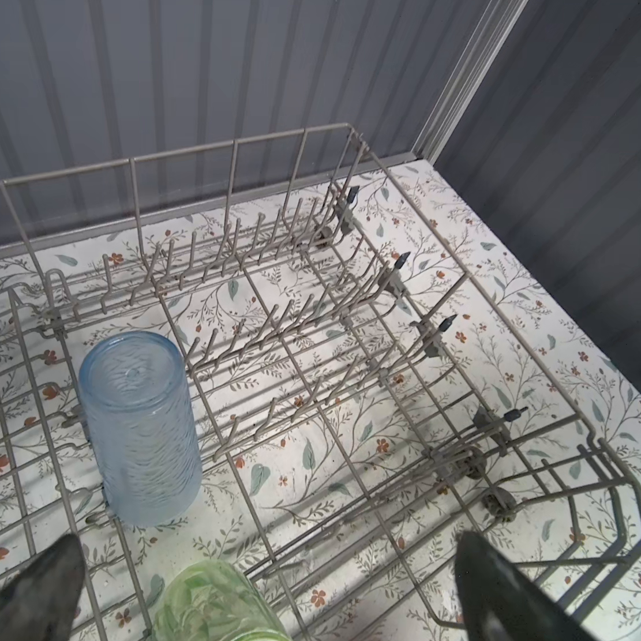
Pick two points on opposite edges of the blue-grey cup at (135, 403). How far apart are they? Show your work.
True size ≈ 15.4 cm
Opposite edges: (120, 332), (161, 524)
Size in the image = √((161 - 120)² + (524 - 332)²) = 196 px
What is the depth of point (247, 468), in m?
0.41
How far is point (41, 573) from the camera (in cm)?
7.8
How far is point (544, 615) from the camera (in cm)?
6.8
